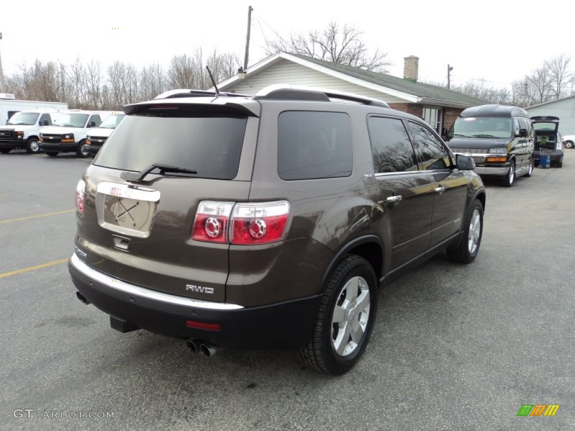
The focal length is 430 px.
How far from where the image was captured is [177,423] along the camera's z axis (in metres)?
2.46

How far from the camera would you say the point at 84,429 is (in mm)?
2396

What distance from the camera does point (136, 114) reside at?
301 cm

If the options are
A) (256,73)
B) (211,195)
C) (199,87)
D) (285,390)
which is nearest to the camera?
(211,195)

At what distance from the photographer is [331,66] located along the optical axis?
1806cm

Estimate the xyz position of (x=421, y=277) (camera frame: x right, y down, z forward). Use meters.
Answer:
(1.52, 0.70, 4.88)

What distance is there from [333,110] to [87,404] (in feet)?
8.09

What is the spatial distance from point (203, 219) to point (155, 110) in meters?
1.01

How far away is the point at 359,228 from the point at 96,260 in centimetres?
173

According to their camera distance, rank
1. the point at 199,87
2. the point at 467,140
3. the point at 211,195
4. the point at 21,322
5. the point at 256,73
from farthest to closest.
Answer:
the point at 199,87
the point at 256,73
the point at 467,140
the point at 21,322
the point at 211,195

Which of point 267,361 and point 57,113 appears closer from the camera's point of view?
point 267,361

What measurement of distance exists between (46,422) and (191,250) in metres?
1.31

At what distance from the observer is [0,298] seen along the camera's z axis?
4.08 metres

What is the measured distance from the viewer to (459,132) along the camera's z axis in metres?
13.5

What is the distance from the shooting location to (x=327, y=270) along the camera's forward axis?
8.57ft

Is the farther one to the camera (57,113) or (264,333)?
(57,113)

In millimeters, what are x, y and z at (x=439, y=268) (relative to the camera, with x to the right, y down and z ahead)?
(1838, 640, 5180)

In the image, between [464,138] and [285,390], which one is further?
[464,138]

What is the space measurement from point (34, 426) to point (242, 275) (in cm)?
147

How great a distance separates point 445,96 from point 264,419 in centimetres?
2344

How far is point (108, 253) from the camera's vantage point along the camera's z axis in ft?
8.80

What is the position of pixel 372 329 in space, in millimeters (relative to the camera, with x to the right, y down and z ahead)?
(648, 867, 3273)

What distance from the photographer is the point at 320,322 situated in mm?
2648
